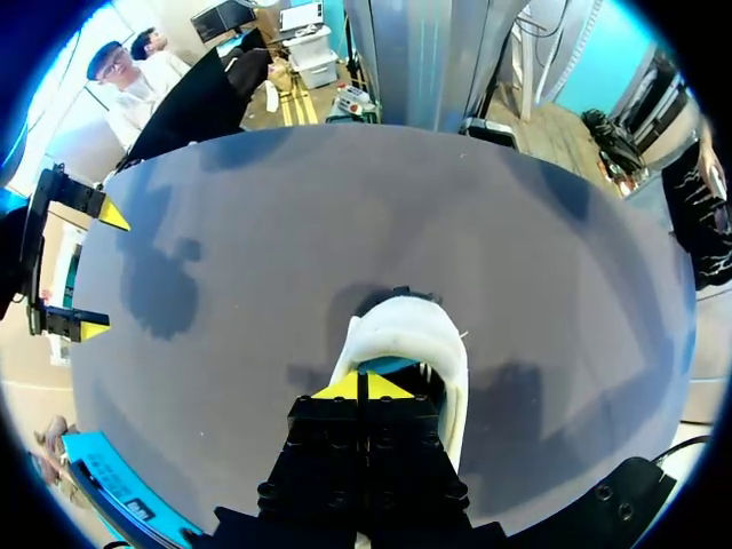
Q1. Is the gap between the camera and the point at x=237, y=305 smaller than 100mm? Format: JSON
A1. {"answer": false}

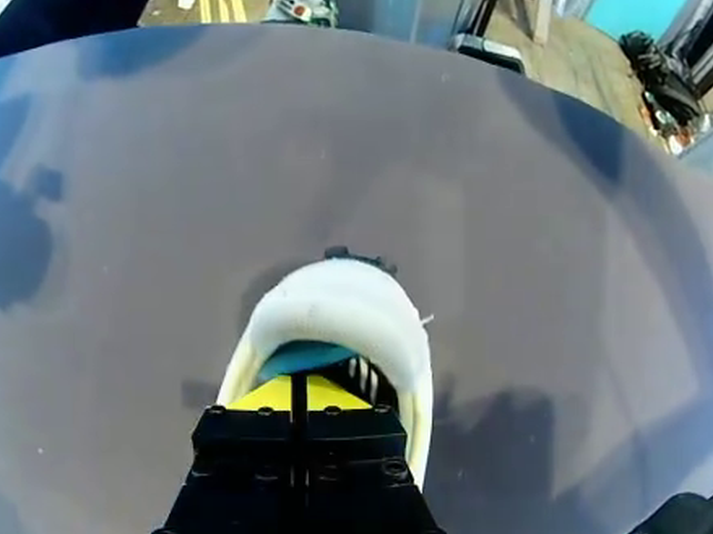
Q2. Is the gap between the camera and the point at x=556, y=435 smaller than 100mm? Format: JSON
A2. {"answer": false}

